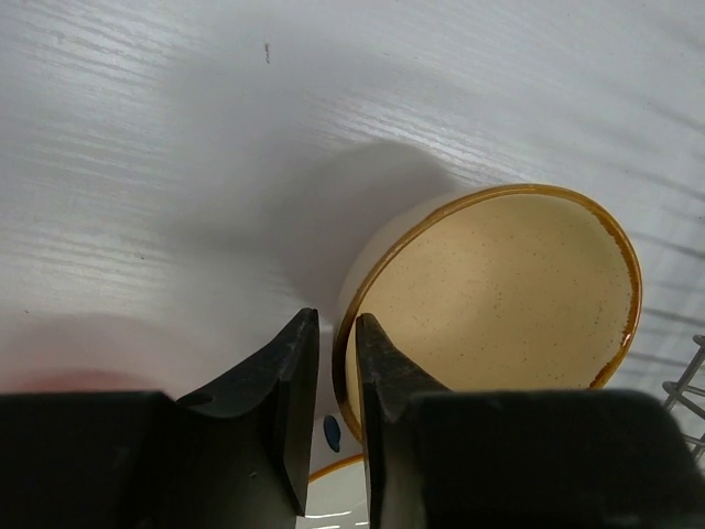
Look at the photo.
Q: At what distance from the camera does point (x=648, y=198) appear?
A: 0.22 m
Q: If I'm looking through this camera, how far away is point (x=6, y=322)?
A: 0.16 m
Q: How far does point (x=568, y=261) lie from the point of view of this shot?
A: 0.16 m
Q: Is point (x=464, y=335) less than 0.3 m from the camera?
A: Yes
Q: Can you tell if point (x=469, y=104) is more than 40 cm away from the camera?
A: No
